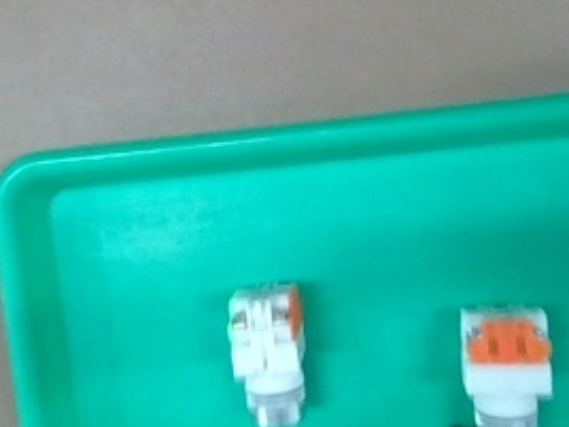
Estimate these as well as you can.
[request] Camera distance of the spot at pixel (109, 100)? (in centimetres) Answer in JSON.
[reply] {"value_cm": 40.3}
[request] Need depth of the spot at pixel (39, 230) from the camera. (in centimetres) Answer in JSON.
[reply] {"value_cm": 40.8}
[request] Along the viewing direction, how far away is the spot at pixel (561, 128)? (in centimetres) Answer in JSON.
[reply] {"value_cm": 37.0}
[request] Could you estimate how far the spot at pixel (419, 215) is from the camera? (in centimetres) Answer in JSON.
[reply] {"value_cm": 39.4}
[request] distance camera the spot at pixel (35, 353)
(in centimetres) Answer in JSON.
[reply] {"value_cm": 40.7}
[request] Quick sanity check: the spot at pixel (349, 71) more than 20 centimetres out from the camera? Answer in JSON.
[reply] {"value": true}
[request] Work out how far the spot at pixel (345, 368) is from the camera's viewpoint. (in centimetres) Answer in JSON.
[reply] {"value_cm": 40.9}
